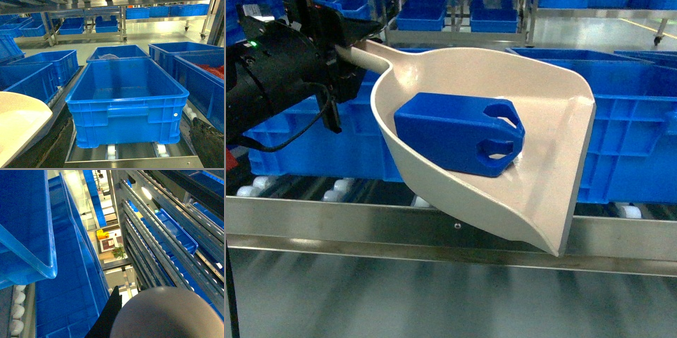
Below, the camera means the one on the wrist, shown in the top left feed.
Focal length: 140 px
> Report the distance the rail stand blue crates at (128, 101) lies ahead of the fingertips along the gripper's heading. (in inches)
8.0 in
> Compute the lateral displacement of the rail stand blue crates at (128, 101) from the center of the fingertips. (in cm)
1.9 cm right
